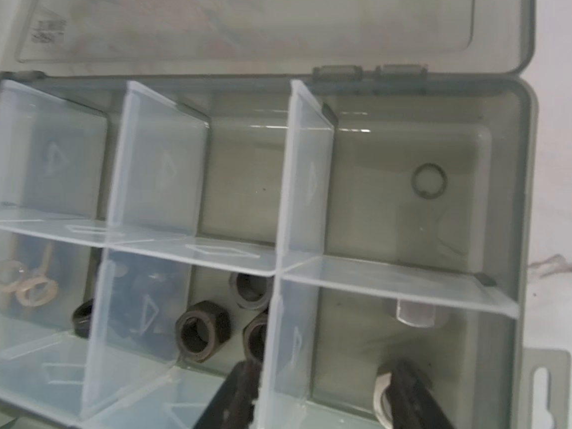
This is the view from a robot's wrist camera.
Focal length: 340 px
Input: Find the depth of the silver nut at (x=379, y=393). Use centimetres. Number only.
Output: 15.0
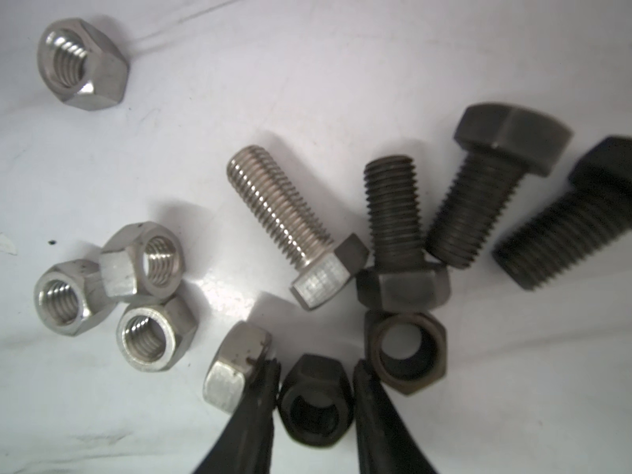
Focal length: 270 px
Input: Find the depth of the lone silver nut at (x=82, y=63). Use centimetres. Number only.
Output: 8.9
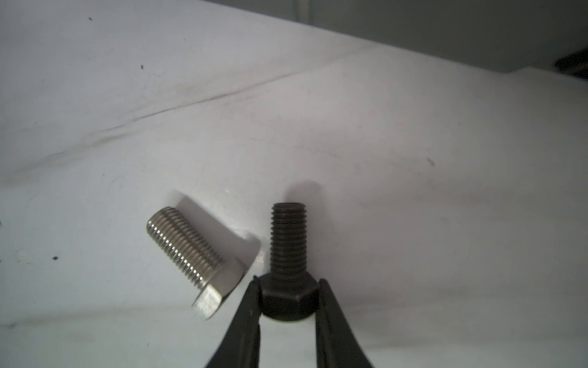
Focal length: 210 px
Input: Find the depth of the spot at pixel (x=138, y=20). Use centimetres. Number only.
Output: 9.9
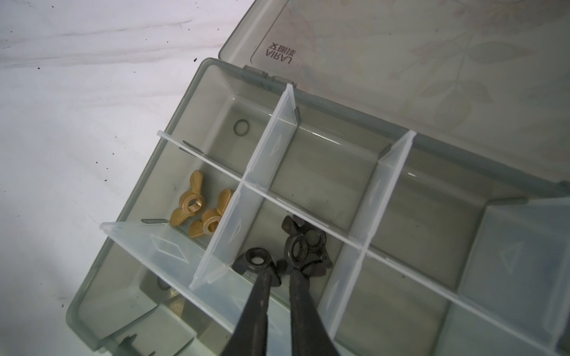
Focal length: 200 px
Input: Find the depth of the spot at pixel (x=172, y=158). Use centimetres. Number only.
Output: 15.8
